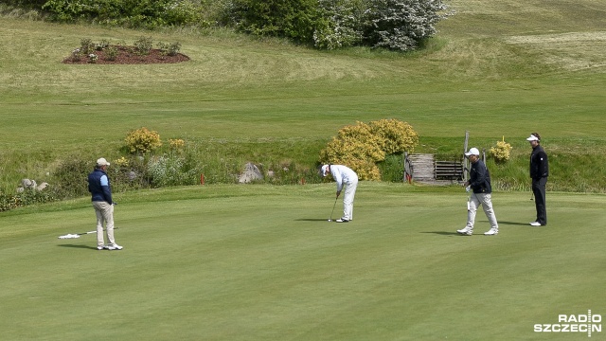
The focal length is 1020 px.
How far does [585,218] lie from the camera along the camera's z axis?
2591cm

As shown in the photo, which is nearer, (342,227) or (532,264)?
(532,264)

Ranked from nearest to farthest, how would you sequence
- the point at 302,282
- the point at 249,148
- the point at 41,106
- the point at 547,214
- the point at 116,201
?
the point at 302,282 < the point at 547,214 < the point at 116,201 < the point at 249,148 < the point at 41,106

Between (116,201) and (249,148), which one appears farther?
(249,148)

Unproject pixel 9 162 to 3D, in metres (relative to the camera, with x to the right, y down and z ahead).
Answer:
(-13.29, -0.36, 46.19)

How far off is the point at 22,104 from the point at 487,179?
4739cm

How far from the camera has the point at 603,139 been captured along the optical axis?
169ft

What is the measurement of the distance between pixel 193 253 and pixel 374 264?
4.34 meters

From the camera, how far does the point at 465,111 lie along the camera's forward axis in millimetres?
63125

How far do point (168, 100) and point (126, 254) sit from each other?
46917 mm

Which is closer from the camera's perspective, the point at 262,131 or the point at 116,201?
the point at 116,201

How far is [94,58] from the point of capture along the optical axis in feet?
257

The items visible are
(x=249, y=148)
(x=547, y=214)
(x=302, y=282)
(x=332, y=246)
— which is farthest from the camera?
(x=249, y=148)

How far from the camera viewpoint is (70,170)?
148 feet

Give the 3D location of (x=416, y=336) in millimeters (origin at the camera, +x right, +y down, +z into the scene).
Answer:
(1569, 2305, 14125)

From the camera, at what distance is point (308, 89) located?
244ft

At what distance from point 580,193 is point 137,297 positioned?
22.7 metres

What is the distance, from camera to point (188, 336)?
14.9 meters

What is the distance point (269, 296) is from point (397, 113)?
4507 centimetres

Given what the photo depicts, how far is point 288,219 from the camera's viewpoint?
90.3 feet

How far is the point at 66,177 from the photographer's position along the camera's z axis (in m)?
44.7

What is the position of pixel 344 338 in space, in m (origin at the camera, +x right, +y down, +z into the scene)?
(0.58, 2.38, 14.42)

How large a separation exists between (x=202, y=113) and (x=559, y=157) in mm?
22347
